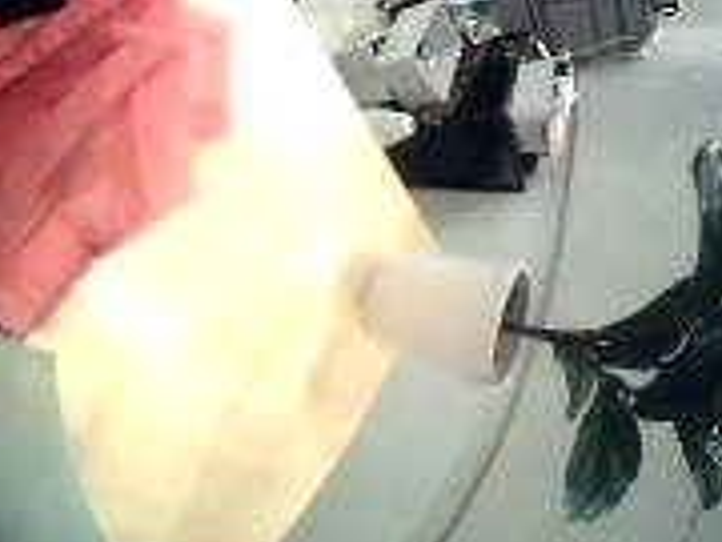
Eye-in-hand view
camera-to-point 375,226 distance (inches)	18.6
measured distance point 419,194 to point 595,327 (inches)	40.0
point 551,275 distance to camera (inches)	37.1
